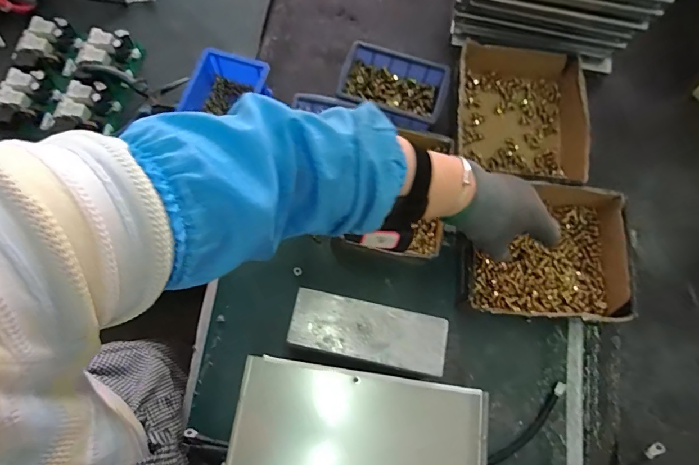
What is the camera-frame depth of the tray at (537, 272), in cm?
52.5
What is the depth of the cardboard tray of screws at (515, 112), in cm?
57.1
